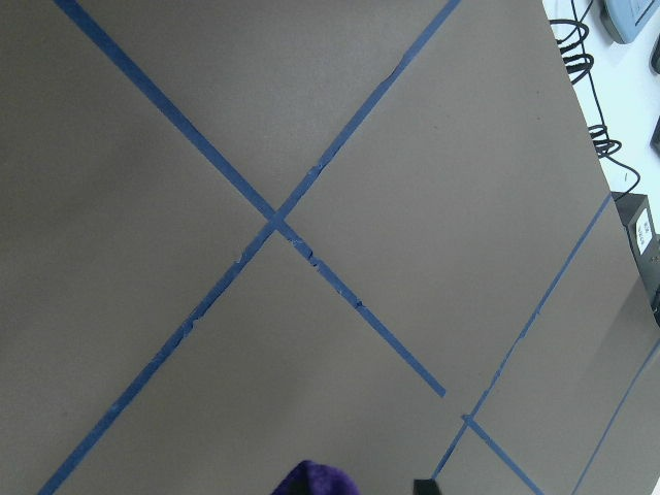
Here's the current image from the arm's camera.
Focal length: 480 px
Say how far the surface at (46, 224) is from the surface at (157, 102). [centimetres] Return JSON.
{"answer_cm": 10.7}

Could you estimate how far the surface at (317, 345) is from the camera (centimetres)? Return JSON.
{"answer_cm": 44.7}

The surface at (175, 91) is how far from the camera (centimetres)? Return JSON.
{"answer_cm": 33.3}

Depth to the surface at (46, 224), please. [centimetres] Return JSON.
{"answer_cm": 30.3}

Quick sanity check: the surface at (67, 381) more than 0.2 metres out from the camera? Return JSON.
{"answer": true}

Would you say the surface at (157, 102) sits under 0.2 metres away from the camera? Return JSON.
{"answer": false}

